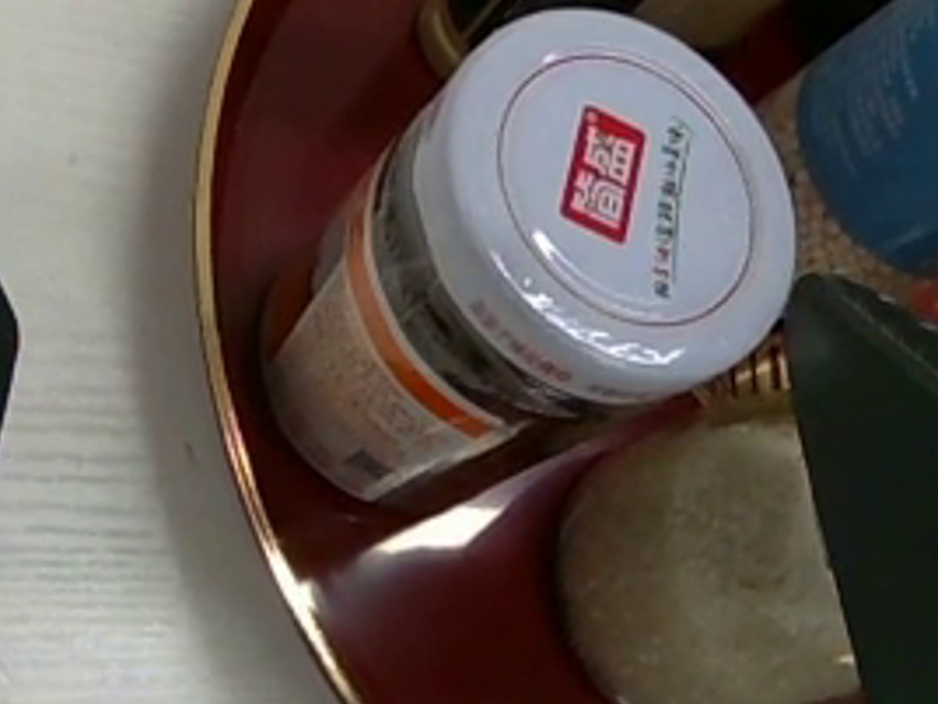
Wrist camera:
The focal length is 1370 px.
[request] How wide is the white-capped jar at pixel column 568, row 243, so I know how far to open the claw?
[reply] 5.3 centimetres
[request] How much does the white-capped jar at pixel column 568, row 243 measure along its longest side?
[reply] 9.6 centimetres
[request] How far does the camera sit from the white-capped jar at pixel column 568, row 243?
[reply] 19.5 centimetres
